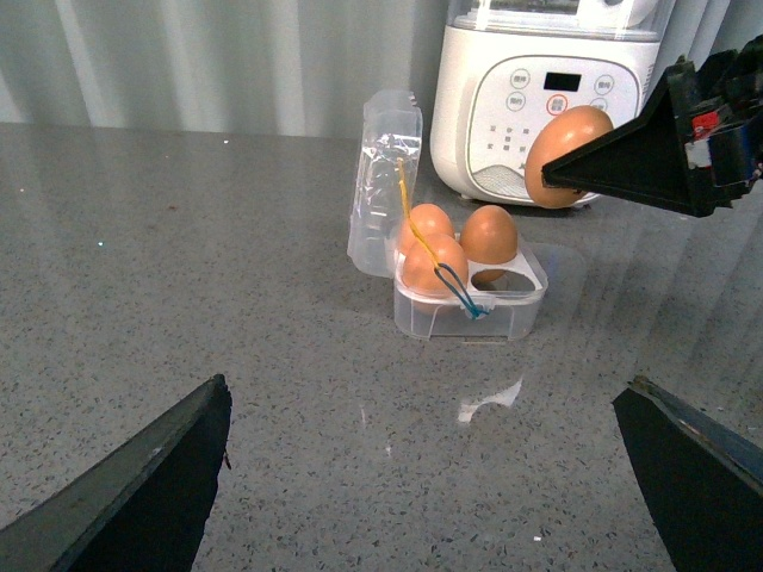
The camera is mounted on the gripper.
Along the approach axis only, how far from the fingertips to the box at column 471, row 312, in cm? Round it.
17
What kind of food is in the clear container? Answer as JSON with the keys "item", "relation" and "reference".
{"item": "brown eggs", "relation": "in", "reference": "clear container"}
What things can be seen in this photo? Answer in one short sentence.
There are brown eggs, a clear plastic container, a white appliance with buttons, a yellow and blue strip, and black gripper parts on a speckled grey surface.
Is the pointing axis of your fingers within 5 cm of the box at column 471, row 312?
No
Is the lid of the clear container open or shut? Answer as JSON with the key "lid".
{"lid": "open"}
